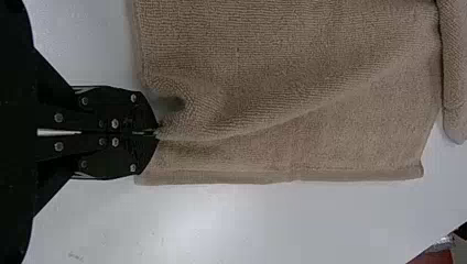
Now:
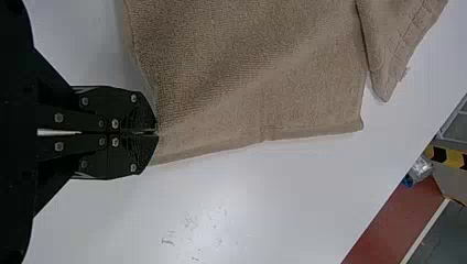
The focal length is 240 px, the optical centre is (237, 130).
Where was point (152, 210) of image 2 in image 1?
[60, 209]
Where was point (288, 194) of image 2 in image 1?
[251, 240]
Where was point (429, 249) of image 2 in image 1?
out of view
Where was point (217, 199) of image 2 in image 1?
[153, 220]
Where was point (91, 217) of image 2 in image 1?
out of view
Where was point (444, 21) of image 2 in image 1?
out of view
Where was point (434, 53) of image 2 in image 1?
out of view
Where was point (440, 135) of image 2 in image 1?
out of view
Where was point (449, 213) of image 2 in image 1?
out of view
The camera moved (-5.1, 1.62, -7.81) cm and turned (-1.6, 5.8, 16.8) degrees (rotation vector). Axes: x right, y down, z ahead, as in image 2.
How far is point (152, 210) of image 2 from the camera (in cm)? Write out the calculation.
Match in image 1: (60, 209)
Lens distortion: small
Corrected for the turn = (60, 209) rotated by (1.6, -5.8, -16.8) degrees = (55, 262)
Parallax in x = 55 - 152 = -97 px
Pixels from centre = 55 - 237 = -182 px
Depth = (focal length × move right - pixels from centre × move ahead) / parallax = (240 × (-5.1) - (-182) × (-7.81)) / (-97) = (-1224 - 1421.42) / (-97) = -2645.42 / (-97) = 27.3 cm
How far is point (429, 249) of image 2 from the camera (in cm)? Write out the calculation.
Match in image 1: out of view, so can't triangulate
Depth by eye ≈ 245.0 cm
